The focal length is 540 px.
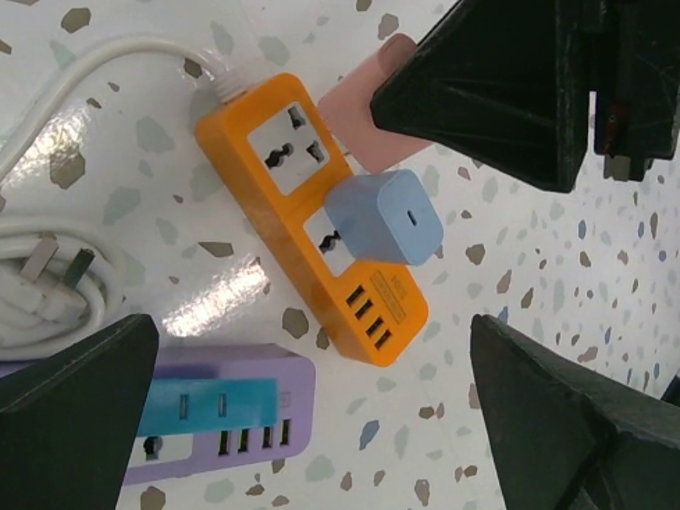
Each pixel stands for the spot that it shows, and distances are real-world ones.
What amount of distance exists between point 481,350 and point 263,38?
207mm

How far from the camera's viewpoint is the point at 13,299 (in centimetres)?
18.7

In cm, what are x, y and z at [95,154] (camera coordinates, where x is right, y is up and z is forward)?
(-10.6, 4.3, 23.3)

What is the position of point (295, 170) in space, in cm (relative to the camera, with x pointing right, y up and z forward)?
(-2.1, 4.0, 25.4)

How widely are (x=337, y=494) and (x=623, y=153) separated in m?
0.256

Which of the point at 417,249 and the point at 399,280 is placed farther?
the point at 399,280

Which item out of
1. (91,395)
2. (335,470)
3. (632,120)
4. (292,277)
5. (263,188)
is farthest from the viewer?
(335,470)

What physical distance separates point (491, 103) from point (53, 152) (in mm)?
176

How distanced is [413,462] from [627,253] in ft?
0.963

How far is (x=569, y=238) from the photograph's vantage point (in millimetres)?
441

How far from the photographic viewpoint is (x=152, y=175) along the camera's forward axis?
24.7 centimetres

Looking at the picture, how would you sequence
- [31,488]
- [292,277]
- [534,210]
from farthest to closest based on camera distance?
[534,210] → [292,277] → [31,488]

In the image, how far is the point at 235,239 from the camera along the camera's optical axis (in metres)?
0.273

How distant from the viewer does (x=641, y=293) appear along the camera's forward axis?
51.5 centimetres

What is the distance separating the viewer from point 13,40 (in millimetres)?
212

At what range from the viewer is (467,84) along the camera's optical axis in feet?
0.540

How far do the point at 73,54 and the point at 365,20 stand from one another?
0.163 metres

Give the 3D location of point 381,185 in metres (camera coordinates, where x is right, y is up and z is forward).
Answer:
(0.018, 0.030, 0.234)

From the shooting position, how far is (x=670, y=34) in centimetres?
11.1

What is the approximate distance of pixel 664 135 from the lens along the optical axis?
130 mm

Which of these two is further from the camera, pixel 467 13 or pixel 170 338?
pixel 170 338

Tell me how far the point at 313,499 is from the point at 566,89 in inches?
10.29

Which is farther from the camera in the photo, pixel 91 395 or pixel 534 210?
pixel 534 210
